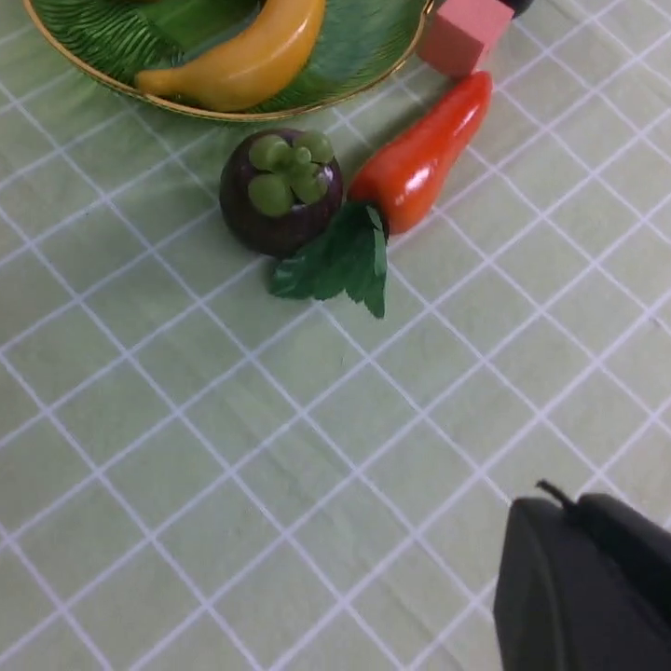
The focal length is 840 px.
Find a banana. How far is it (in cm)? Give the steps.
Location: (244, 71)
Edge pixels: (229, 40), (264, 101)
Size in pixels = √((264 − 229)² + (101 − 40)²) = 70 px
Physical size ≈ 3.8 cm
Depth = focal length × physical size ÷ size in pixels = 840 × 3.8 ÷ 70 = 45.6 cm
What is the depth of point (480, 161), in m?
0.516
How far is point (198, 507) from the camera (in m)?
0.396
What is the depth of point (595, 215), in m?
0.509
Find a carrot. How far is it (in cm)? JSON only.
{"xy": [335, 267], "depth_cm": 43.8}
